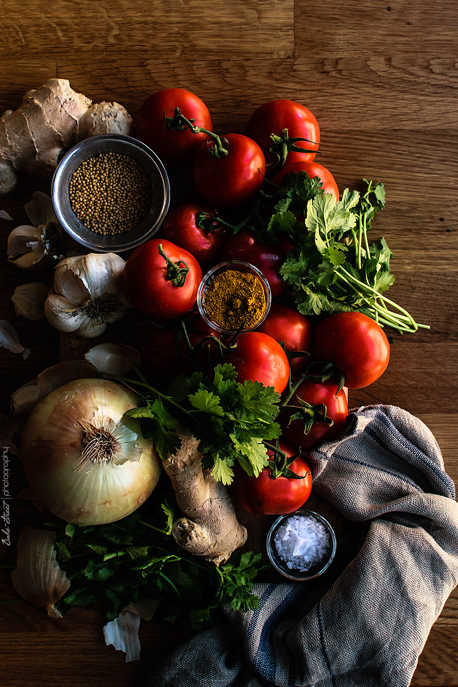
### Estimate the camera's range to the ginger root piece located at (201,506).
Depth: 42.7 cm.

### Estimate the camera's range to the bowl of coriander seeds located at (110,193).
Depth: 46.3 cm.

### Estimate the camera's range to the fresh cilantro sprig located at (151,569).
Depth: 43.6 cm.

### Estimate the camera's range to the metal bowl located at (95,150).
Depth: 46.6 cm.

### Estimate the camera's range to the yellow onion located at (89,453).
Depth: 40.3 cm.

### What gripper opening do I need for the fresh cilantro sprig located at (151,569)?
9.1 cm

